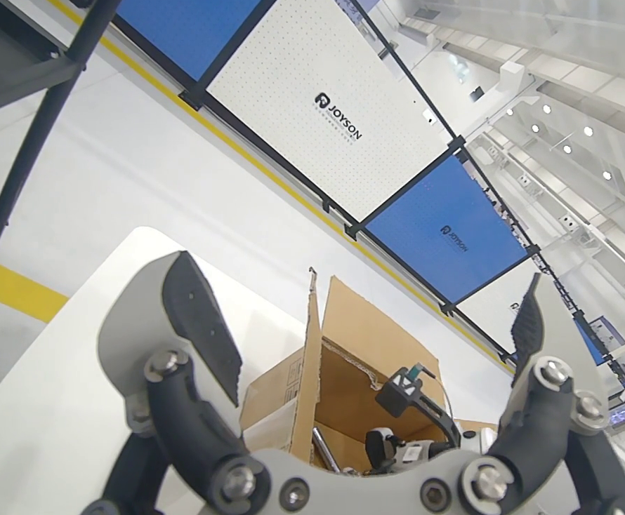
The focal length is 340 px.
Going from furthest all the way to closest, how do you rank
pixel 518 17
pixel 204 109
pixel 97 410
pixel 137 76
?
1. pixel 518 17
2. pixel 204 109
3. pixel 137 76
4. pixel 97 410

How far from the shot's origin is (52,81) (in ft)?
1.435

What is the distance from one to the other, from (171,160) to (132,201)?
0.431 metres

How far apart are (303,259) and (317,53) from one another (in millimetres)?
1287

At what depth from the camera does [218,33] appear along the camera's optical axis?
2057 millimetres

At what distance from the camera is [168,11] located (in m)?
2.004

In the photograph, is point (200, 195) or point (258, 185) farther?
point (258, 185)

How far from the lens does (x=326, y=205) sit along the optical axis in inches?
107.89

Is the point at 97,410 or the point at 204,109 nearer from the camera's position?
the point at 97,410

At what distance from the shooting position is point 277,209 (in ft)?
7.435

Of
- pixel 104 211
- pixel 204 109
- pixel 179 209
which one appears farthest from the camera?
pixel 204 109

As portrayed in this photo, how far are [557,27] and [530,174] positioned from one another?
8.553 feet

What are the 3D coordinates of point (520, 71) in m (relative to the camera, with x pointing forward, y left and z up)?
(5.573, -3.772, 3.453)

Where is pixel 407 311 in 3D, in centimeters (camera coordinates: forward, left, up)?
(279.4, -81.6, -46.9)

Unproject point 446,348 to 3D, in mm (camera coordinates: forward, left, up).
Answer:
(2929, -1230, -840)

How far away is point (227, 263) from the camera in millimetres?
1651

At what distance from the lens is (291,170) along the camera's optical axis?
2561 mm

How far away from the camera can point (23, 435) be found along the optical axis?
0.330 m

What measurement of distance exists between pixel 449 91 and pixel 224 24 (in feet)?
17.366

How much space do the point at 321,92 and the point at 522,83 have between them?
5.659m

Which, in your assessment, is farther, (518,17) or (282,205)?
(518,17)

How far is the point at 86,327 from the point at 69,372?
58 mm

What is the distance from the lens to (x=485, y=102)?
5.923 m
